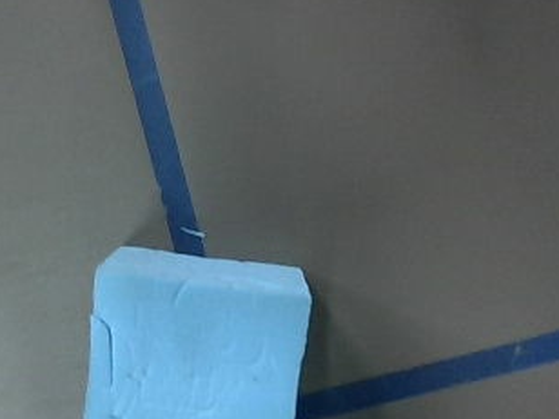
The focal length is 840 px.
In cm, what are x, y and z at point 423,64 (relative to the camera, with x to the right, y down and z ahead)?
(4.8, -4.8, 28.7)

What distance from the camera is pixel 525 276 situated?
0.956 ft

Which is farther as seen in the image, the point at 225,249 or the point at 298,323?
the point at 225,249

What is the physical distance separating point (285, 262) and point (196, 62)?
0.07 meters

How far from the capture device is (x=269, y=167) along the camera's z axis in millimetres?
286

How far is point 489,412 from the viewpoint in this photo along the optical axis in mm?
293

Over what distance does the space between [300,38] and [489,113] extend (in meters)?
0.07

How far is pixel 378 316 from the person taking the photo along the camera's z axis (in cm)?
29.0

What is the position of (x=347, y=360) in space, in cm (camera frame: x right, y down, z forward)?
(2.3, 5.2, 29.0)

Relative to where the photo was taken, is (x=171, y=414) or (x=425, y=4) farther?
(x=425, y=4)

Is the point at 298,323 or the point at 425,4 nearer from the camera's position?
the point at 298,323

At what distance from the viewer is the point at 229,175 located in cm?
28.6

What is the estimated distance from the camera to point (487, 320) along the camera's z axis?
292 mm

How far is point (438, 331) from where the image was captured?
29.1 centimetres

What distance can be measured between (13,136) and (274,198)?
0.09 m

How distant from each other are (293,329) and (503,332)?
3.85 inches

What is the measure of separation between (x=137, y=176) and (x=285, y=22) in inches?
2.83

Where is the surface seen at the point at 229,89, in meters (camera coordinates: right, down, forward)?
(-0.017, -0.040, 0.284)

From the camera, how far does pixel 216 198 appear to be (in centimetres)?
28.6

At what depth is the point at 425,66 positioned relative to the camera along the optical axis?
11.28 inches

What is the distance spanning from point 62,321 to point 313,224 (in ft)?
0.30
